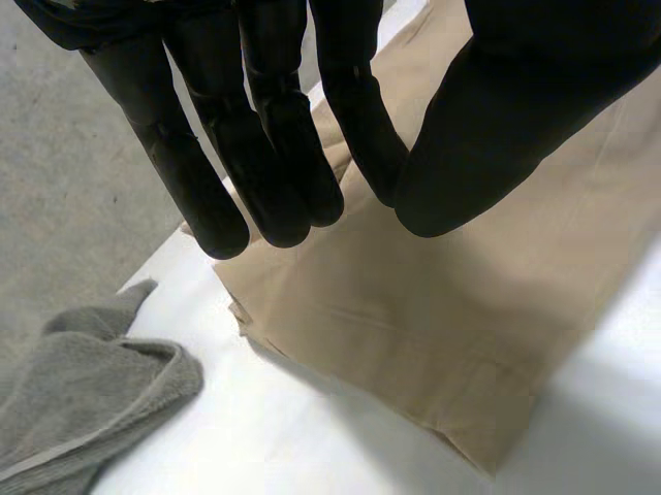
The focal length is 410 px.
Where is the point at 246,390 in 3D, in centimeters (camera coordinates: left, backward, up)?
(5.5, -26.2, -9.0)

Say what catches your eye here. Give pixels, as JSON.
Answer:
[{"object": "tan cloth", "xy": [434, 330]}]

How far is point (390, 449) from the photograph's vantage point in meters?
0.18

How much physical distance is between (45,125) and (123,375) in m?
0.46

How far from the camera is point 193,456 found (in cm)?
25.0

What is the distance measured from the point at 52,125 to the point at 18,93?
2.06 inches

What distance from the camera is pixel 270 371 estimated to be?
0.26 m

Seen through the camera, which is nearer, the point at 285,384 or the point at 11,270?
the point at 285,384

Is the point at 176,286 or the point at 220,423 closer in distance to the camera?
the point at 220,423

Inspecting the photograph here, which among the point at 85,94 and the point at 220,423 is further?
the point at 85,94

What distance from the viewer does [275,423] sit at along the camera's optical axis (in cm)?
22.8

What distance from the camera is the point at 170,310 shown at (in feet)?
1.42

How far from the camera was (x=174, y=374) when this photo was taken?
0.28m

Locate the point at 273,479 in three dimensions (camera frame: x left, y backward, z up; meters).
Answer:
(0.029, -0.203, -0.115)

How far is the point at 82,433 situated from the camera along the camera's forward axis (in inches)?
11.57

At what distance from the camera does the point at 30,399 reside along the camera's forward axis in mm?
305

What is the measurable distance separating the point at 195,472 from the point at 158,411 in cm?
6.5

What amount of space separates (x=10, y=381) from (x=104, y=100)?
1.455 ft
